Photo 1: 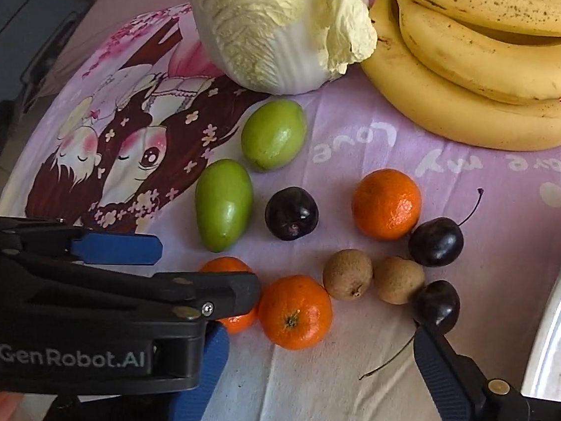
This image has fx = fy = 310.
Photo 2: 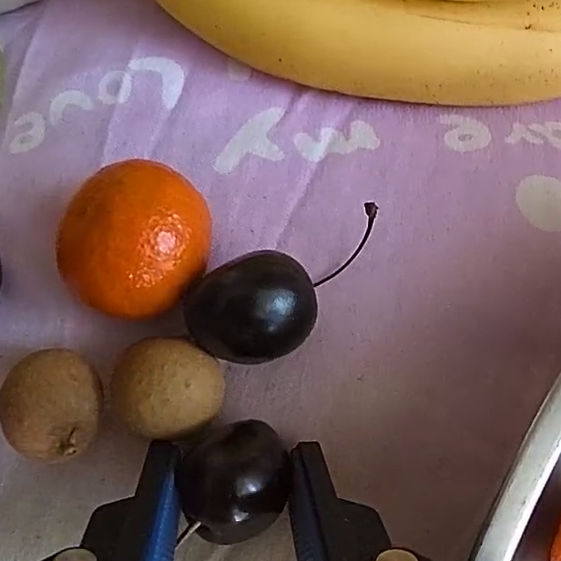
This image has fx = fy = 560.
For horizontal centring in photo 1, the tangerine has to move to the left.
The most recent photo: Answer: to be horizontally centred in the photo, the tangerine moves right.
